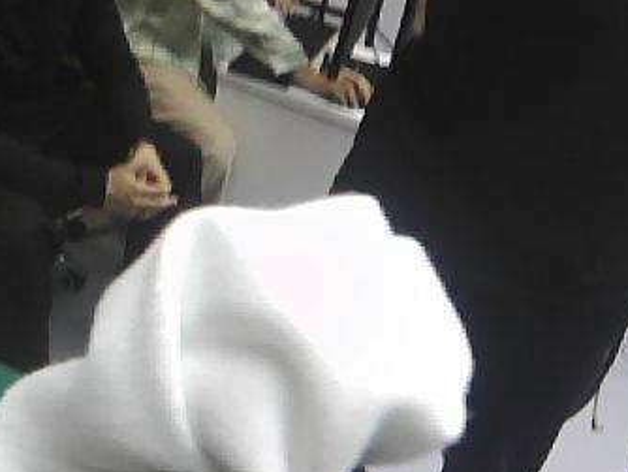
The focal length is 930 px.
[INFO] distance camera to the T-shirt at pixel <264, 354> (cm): 10.3
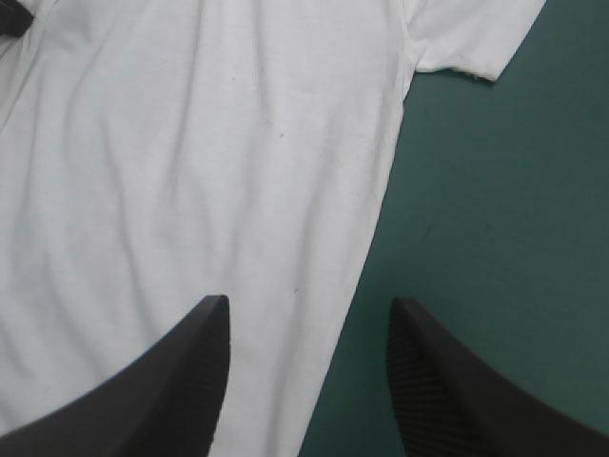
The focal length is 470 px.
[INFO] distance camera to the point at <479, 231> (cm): 30.8
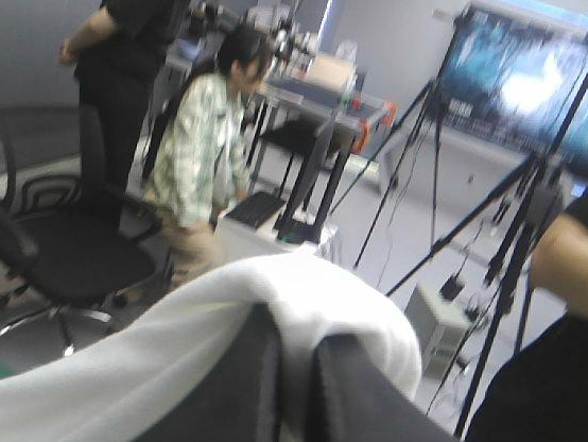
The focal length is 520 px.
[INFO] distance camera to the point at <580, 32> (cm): 418.8
